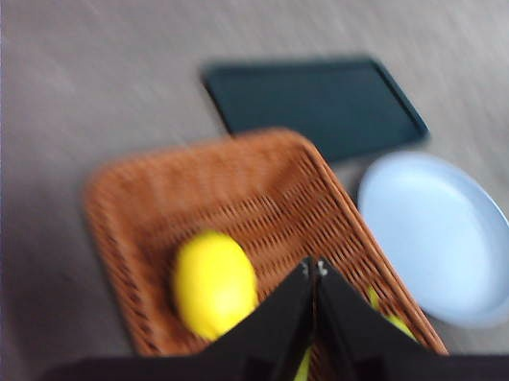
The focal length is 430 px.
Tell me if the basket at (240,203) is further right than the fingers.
No

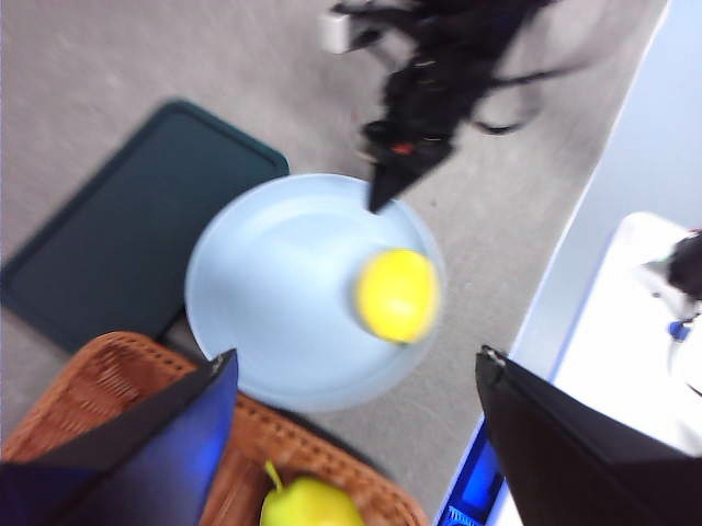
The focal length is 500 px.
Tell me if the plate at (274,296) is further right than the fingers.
No

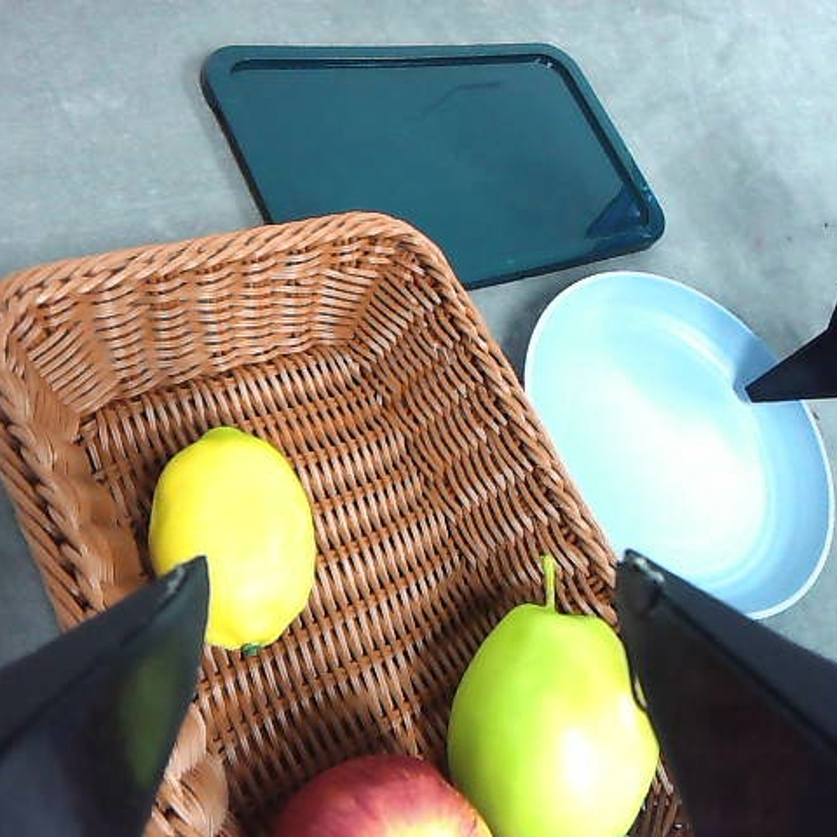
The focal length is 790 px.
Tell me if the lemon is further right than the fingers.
No

